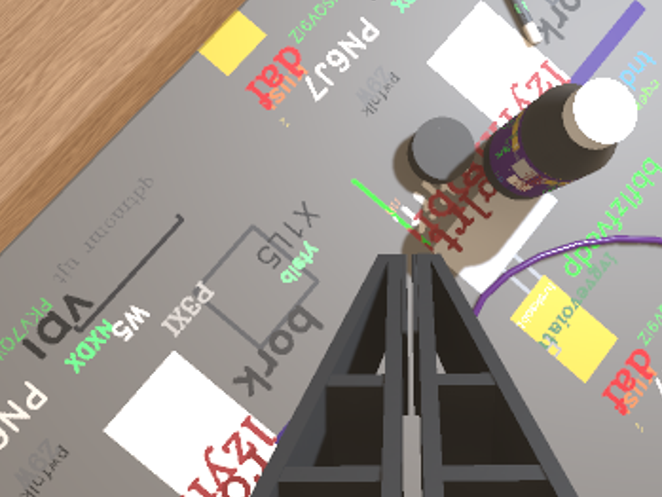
[INFO] closer to viewer the bottle at [558, 139] vs the cap at [441, 150]: bottle
[INFO] depth at pixel [349, 52] (centimetres): 44.8
[INFO] pixel [99, 380] depth (centimetres): 42.0
